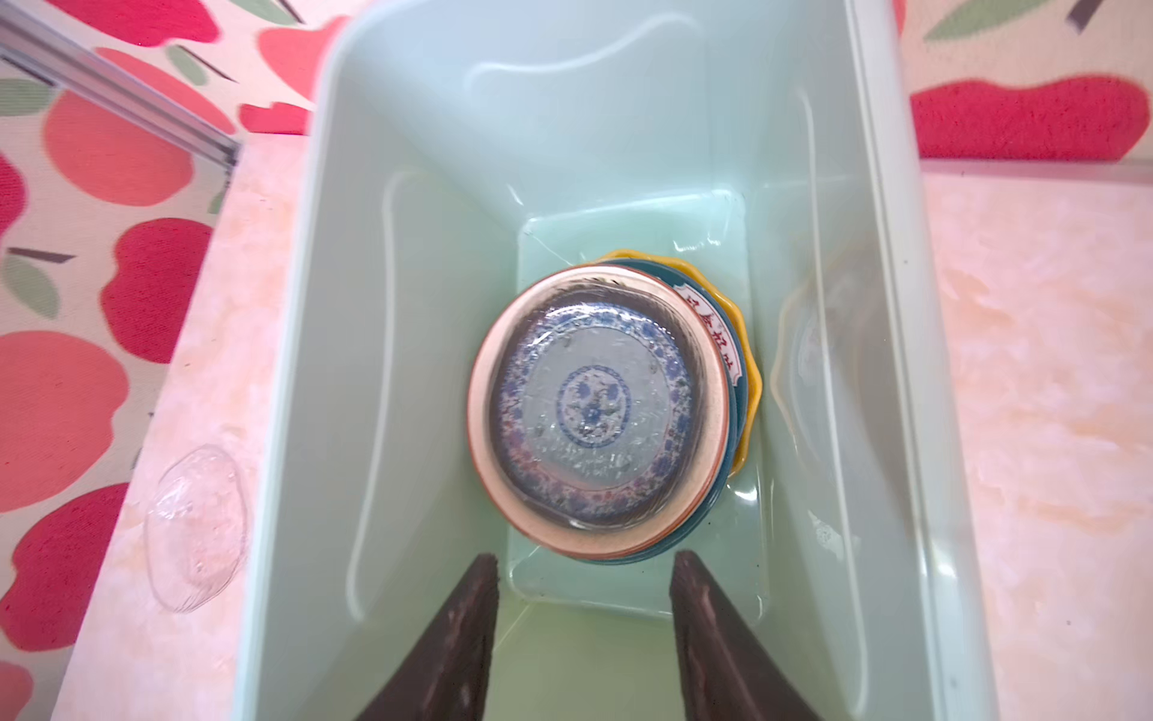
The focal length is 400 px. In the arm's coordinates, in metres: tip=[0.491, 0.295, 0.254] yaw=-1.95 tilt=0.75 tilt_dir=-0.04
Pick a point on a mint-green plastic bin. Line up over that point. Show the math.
Mint-green plastic bin: at (530, 136)
Spot straight below the gripper: (658, 494)
Gap right in the image ≈ -0.072 m
Gap up in the image ≈ 0.223 m
Image right, in the arm's axes = (cos(yaw), sin(yaw)) = (cos(-1.95), sin(-1.95)) = (-0.370, -0.929)
Image up, in the arm's axes = (-sin(yaw), cos(yaw)) = (0.929, -0.370)
Move = gap right × image right + gap up × image up = -0.072 × (-0.370, -0.929) + 0.223 × (0.929, -0.370) = (0.234, -0.016) m
Goal = tip + move = (0.491, 0.295) + (0.234, -0.016) = (0.725, 0.279) m
Length of the move = √(0.234² + (-0.016)²) = 0.235 m
Lined up already (within 0.02 m)? 0.235 ≥ 0.02, so no
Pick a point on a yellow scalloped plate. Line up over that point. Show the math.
Yellow scalloped plate: at (674, 264)
Spot straight below the gripper: (658, 494)
Gap right in the image ≈ 0.017 m
Gap up in the image ≈ 0.155 m
Image right, in the arm's axes = (cos(yaw), sin(yaw)) = (cos(-1.95), sin(-1.95)) = (-0.370, -0.929)
Image up, in the arm's axes = (-sin(yaw), cos(yaw)) = (0.929, -0.370)
Move = gap right × image right + gap up × image up = 0.017 × (-0.370, -0.929) + 0.155 × (0.929, -0.370) = (0.138, -0.073) m
Goal = tip + move = (0.491, 0.295) + (0.138, -0.073) = (0.629, 0.222) m
Length of the move = √(0.138² + (-0.073)²) = 0.156 m
Lined up already (within 0.02 m)? 0.156 ≥ 0.02, so no
